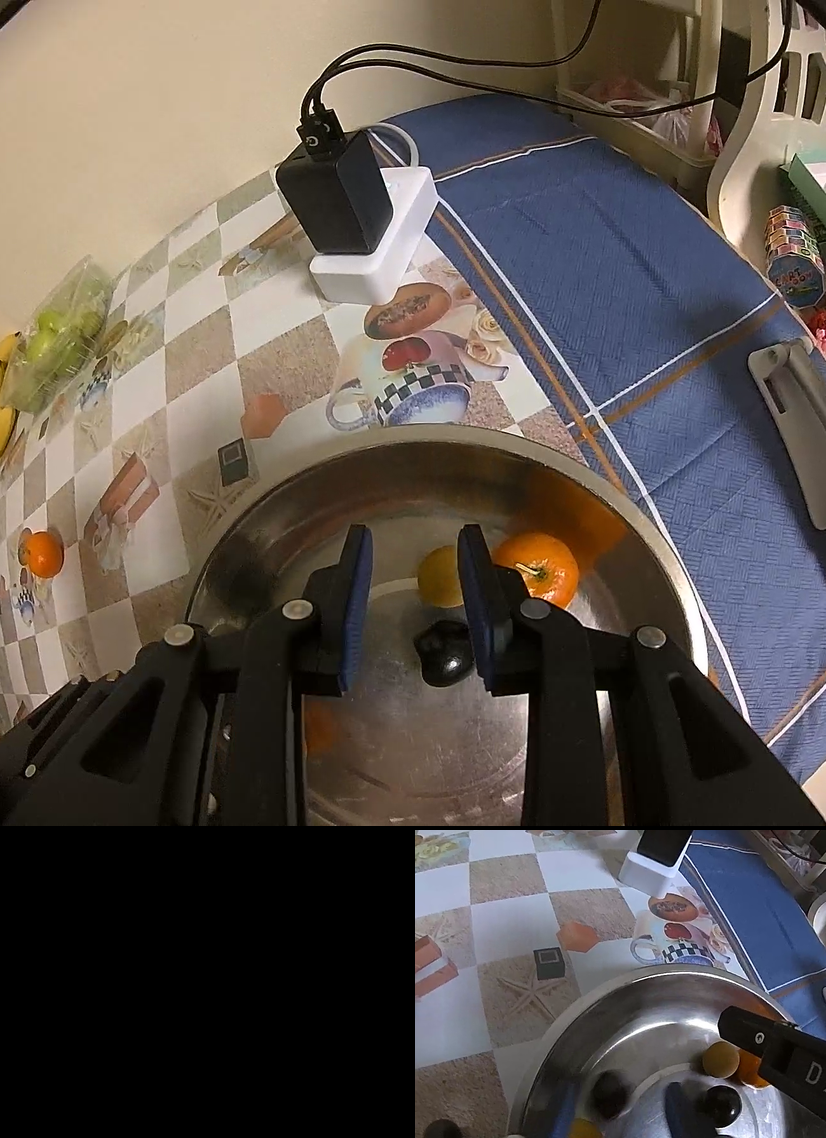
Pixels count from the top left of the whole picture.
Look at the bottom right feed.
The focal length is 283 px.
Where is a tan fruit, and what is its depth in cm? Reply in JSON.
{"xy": [721, 1059], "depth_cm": 17.9}
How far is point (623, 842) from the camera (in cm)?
27.9
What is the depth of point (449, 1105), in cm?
14.1
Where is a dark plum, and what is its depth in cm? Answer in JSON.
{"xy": [721, 1105], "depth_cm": 16.4}
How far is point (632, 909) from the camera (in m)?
0.24
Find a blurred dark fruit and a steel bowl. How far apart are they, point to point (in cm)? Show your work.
Blurred dark fruit: at (610, 1096), depth ≈ 16.6 cm
Steel bowl: at (648, 995), depth ≈ 17.9 cm
Gap in the image plane ≈ 6.6 cm
Depth gap = 17.9 − 16.6 = 1.3 cm
Total distance = √(gap in the image plane² + depth gap²) = √(6.6² + 1.3²) = 6.7 cm
